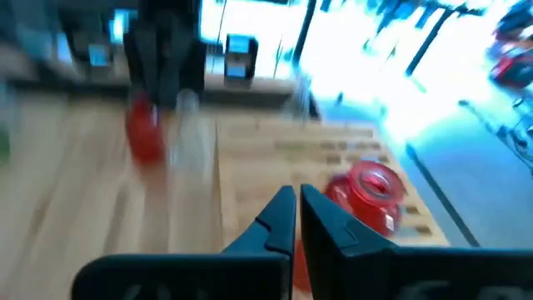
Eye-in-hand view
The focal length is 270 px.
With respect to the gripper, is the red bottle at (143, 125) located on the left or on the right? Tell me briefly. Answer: My answer: left.
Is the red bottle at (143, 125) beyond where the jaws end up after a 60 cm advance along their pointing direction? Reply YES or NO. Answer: NO
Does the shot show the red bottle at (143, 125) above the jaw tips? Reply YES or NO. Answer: YES.
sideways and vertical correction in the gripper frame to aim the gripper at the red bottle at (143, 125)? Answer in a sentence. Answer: Move the gripper 22.1 cm left and 6.1 cm down.
